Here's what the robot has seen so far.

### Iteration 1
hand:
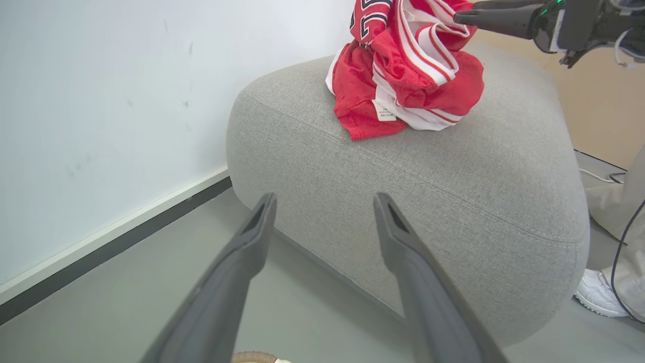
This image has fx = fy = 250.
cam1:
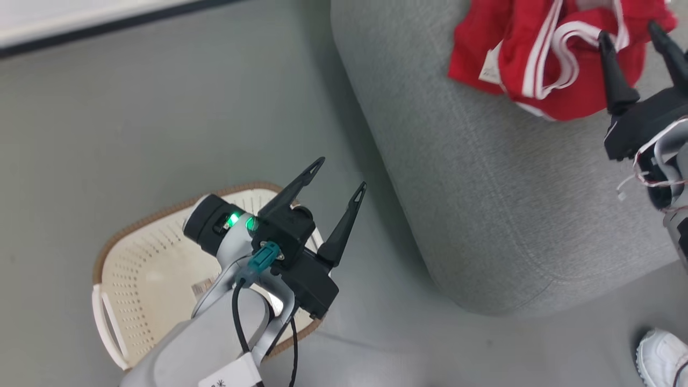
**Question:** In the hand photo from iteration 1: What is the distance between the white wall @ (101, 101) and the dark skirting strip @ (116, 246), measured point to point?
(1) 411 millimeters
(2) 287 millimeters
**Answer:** (2)


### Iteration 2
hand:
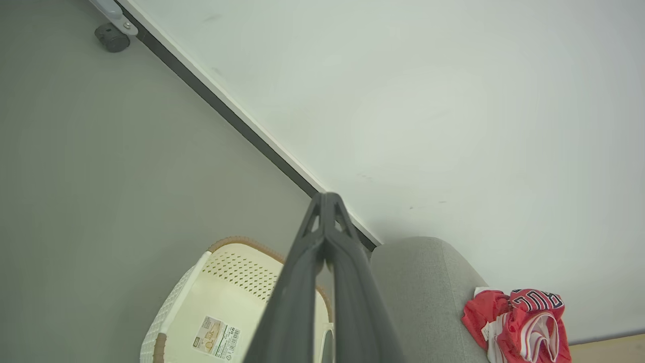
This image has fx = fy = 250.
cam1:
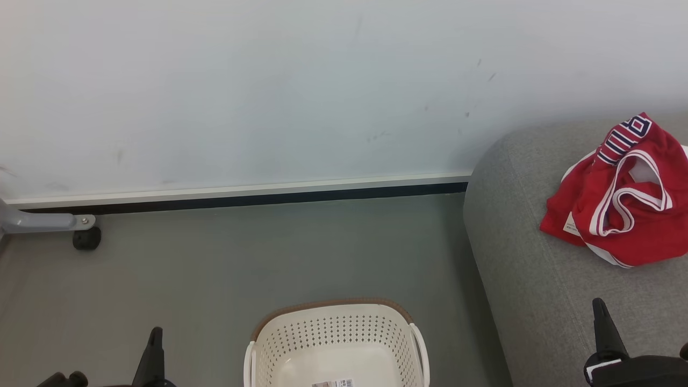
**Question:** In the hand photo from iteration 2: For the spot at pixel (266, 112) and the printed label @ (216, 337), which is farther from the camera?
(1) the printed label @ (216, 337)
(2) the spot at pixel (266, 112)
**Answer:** (2)

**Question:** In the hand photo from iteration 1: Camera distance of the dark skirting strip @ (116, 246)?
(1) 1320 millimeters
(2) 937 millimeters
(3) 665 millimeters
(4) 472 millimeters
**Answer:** (4)

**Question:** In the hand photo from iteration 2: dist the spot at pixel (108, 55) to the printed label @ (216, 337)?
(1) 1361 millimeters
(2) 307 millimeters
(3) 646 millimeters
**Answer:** (3)

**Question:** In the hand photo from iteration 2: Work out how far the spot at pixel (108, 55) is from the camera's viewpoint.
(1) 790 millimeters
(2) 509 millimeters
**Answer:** (2)

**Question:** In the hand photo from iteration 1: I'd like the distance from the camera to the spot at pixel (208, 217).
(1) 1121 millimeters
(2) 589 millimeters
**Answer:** (2)

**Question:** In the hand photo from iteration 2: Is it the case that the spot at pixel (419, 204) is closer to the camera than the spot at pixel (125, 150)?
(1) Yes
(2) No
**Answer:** (2)

